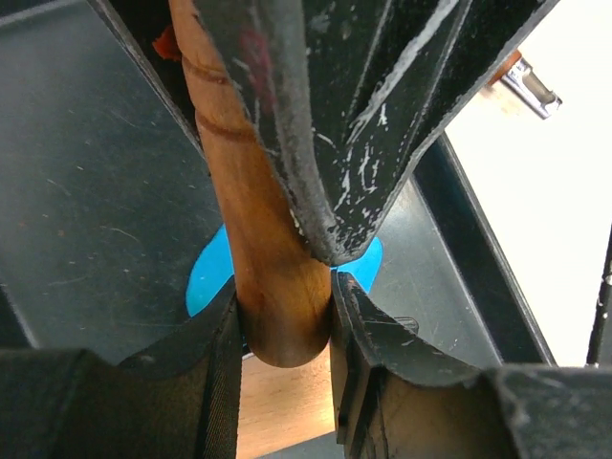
| camera range to point (79, 322) | 7.6 inches |
| Euclidean point (223, 280)–point (117, 252) | 2.1 inches |
| point (203, 263) observed depth | 8.2 inches |
| depth margin point (117, 252) over point (571, 419) | 6.6 inches |
